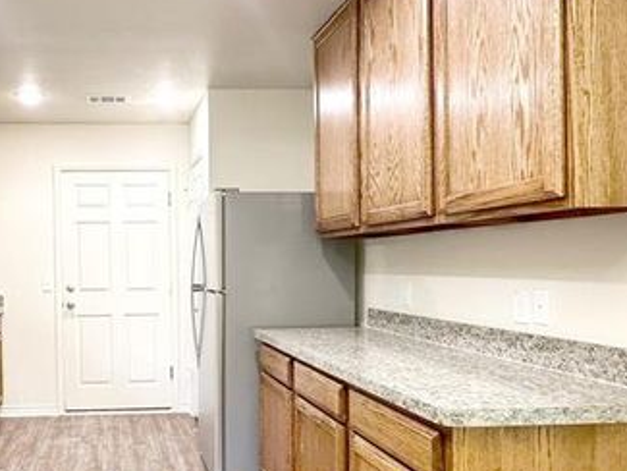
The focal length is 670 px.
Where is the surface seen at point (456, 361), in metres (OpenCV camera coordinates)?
(0.46, 0.44, 2.50)

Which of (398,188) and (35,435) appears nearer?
(398,188)

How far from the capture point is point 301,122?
4566 mm

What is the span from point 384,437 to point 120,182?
3.81m

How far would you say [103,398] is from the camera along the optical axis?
5177 mm

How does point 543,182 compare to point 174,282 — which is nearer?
point 543,182

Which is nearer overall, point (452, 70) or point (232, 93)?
point (452, 70)

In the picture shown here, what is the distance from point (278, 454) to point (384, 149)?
147 cm

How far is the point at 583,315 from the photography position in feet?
7.11

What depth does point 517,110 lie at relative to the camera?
6.36 ft

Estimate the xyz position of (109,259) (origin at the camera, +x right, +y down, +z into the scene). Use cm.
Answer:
(-166, 20, 522)

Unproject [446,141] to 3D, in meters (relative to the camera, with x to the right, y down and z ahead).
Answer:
(0.38, -0.29, 2.31)

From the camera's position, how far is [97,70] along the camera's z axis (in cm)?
376

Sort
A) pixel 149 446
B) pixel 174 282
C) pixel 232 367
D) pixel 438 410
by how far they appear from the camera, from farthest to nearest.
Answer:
pixel 174 282 → pixel 149 446 → pixel 232 367 → pixel 438 410

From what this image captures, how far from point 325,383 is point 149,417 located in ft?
9.93

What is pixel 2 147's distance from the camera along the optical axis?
501cm

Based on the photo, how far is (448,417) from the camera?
1.67m

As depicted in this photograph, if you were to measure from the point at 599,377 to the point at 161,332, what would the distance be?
384 centimetres

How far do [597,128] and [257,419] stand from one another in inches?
93.8

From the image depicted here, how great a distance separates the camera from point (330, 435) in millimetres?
2465

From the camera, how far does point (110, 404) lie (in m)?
5.19

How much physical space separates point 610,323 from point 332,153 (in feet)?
5.09

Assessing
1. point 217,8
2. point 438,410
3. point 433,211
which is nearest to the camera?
point 438,410
